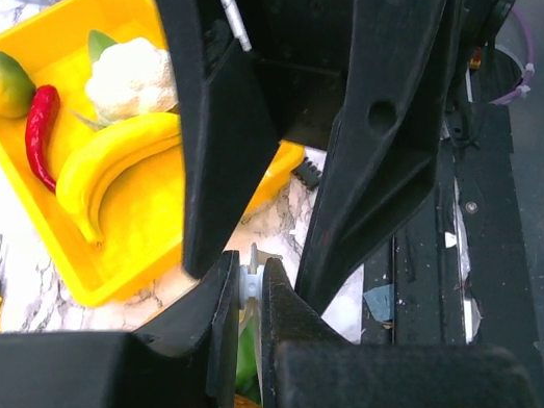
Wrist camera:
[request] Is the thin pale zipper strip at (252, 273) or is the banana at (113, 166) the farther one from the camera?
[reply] banana
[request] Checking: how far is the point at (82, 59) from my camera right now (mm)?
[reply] 542
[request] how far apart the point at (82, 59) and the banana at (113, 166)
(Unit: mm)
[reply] 217
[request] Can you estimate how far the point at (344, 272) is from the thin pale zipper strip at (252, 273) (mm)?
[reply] 40
